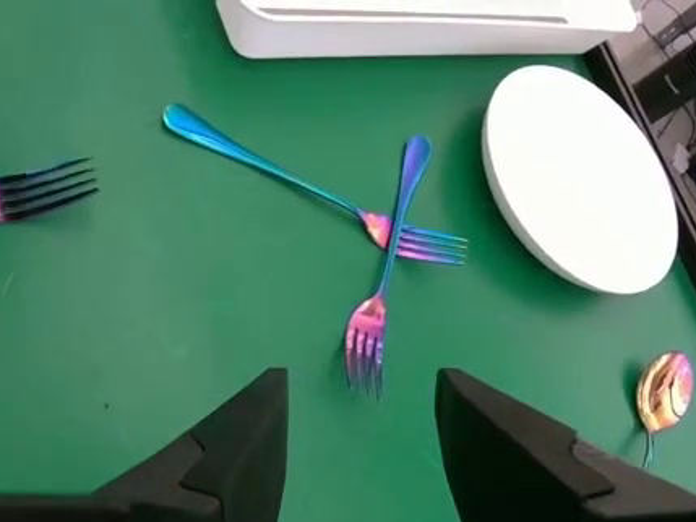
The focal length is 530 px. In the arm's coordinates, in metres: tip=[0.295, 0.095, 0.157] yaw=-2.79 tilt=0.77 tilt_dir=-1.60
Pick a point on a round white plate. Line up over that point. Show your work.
Round white plate: pixel (581, 179)
Where the gripper would land: (219, 440)
Offset right in the picture ~ 0.288 m
Offset up in the picture ~ 0.215 m
Picture right, in the arm's axes = (cos(yaw), sin(yaw)) = (cos(-2.79), sin(-2.79)) = (-0.939, -0.344)
Picture up, in the arm's axes = (-sin(yaw), cos(yaw)) = (0.344, -0.939)
Move = offset right * picture right + offset up * picture up = 0.288 * (-0.939, -0.344) + 0.215 * (0.344, -0.939) = (-0.196, -0.301) m
Target = tip + move = (0.295, 0.095) + (-0.196, -0.301) = (0.099, -0.206) m
Length of the move = sqrt((-0.196)**2 + (-0.301)**2) = 0.359 m
Lined up before the move (within 0.02 m)? 0.359 >= 0.02, so no
